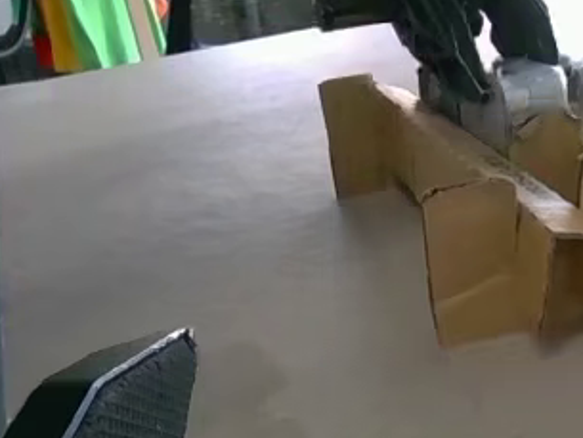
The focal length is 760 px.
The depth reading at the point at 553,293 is 20 cm.
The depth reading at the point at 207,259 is 30 cm.
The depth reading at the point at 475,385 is 19 cm.
